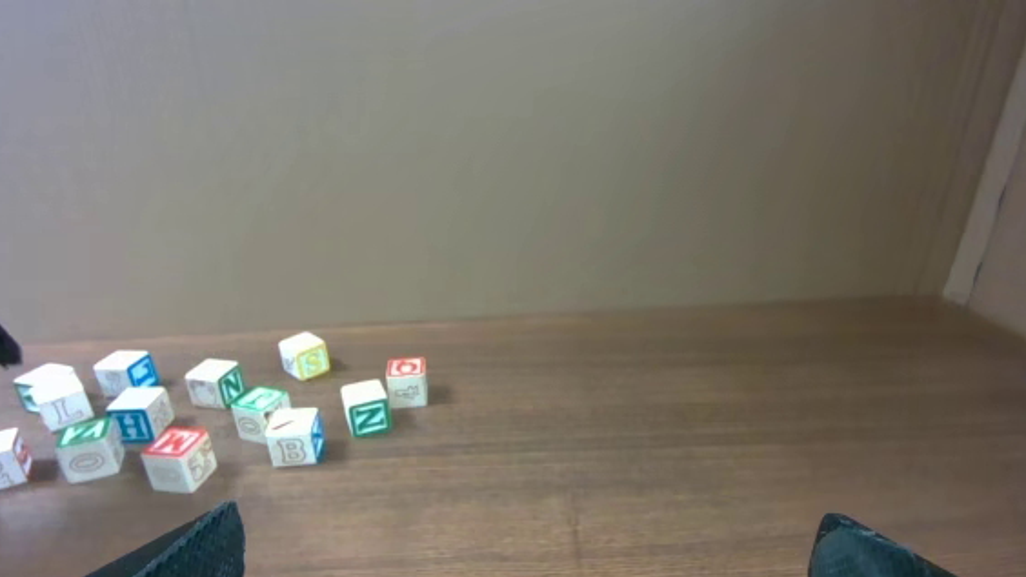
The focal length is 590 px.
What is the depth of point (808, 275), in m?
0.651
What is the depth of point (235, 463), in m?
0.417
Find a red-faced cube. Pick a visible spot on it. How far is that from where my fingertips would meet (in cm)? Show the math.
Where the fingertips would meet: pixel (525, 543), depth ≈ 9.5 cm
Red-faced cube: pixel (179, 457), depth ≈ 38.0 cm
Forward = object depth - fingertip depth = 38.0 - 9.5 = 28.5 cm
Right of the fingertips ≈ -22.6 cm
Down from the fingertips ≈ 5.1 cm
Straight-line distance = √(forward² + right² + down²) = √(28.5² + (-22.6)² + 5.1²) = 36.7 cm
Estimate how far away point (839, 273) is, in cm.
65.3
